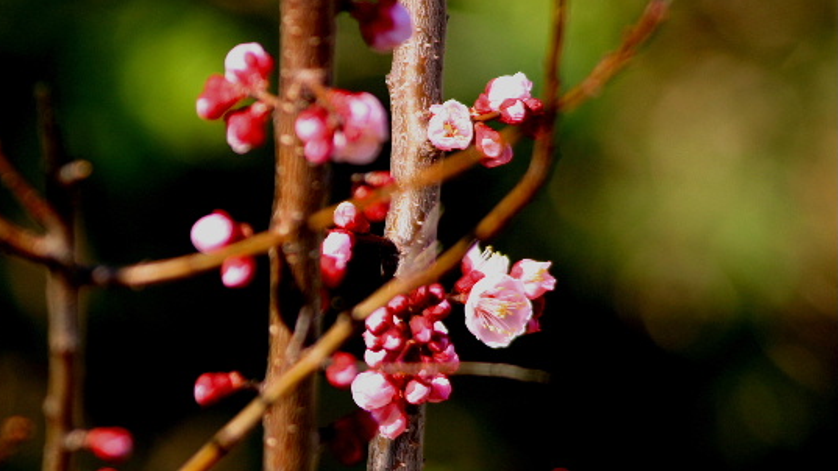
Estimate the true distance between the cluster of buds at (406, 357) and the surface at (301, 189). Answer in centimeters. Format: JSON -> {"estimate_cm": 9.3}
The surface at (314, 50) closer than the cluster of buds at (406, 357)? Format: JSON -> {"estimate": true}
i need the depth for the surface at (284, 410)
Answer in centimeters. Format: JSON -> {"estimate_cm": 41.8}
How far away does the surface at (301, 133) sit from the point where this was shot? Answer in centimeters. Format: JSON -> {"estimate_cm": 40.0}
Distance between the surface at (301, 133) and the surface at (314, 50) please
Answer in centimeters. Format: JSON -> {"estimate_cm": 2.2}
